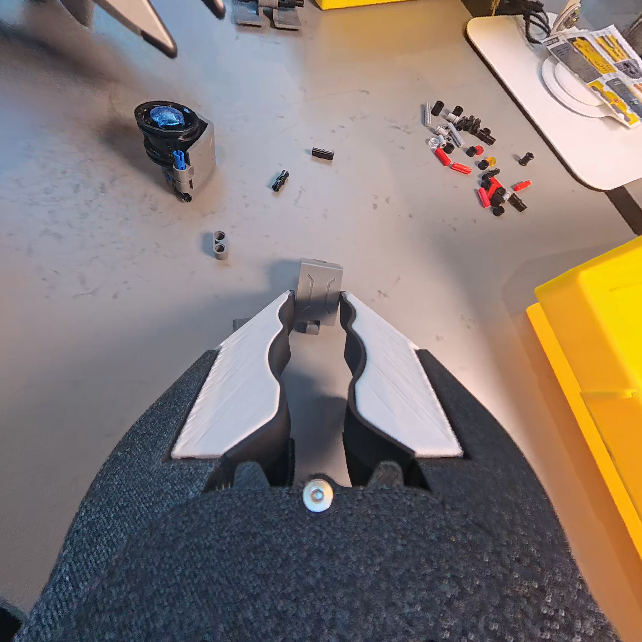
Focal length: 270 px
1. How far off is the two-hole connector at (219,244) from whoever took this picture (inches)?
The depth is 6.2 in.
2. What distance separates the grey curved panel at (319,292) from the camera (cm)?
Around 14.9 cm.
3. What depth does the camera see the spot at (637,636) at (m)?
Approximately 0.141 m.
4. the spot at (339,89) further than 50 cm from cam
nope
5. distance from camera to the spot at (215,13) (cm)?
Maybe 15.2 cm.
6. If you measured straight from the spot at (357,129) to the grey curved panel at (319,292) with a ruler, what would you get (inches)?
Somewhere around 6.0 in.
